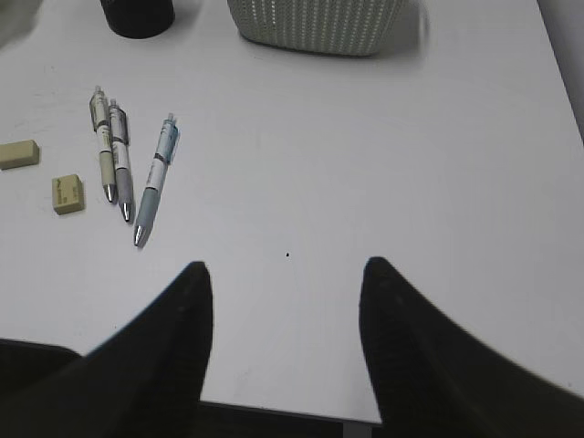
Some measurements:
The basket at (315,22) is how far from the camera? [centimetres] Round it. Return JSON.
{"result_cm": 45}
The pens at (156,178) is how far from the camera? [centimetres] Round it. Return JSON.
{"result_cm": 39}
Pixel (396,420) is how far from the camera? [centimetres] Round it. Return JSON.
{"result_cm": 9}
Pixel (146,379) is how far from the camera? [centimetres] Round it. Return JSON.
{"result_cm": 7}
Pixel (354,411) is how far from the camera? [centimetres] Round it. Return JSON.
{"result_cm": 30}
Pixel (169,341) is how far from the camera? [centimetres] Round it. Return JSON.
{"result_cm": 8}
Camera distance of pixel (108,177)? [centimetres] Round it. Return JSON.
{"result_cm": 38}
How far back from the lens is pixel (498,266)? [centimetres] Round it. Return JSON.
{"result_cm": 36}
